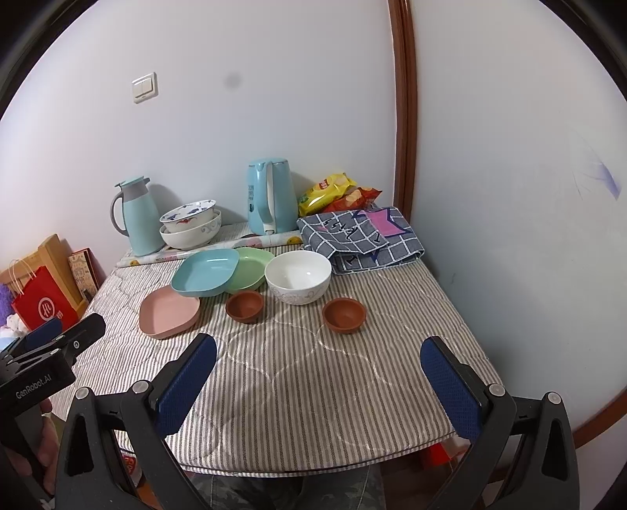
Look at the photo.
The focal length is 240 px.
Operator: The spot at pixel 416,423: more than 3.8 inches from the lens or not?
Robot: Yes
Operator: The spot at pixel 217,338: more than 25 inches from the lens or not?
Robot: No
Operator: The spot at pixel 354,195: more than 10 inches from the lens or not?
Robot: Yes
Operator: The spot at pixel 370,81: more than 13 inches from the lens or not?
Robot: Yes
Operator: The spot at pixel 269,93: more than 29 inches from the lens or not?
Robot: No
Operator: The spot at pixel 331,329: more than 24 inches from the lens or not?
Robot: No
